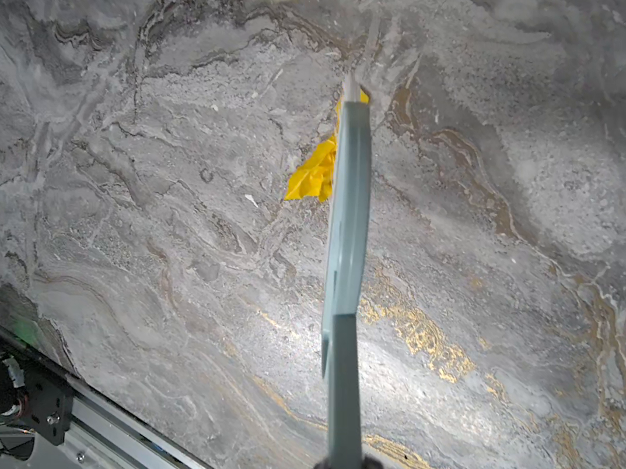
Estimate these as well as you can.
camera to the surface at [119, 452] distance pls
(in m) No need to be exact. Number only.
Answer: 0.43
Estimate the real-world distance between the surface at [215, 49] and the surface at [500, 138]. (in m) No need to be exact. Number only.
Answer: 0.24
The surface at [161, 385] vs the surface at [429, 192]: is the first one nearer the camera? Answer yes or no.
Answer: No.
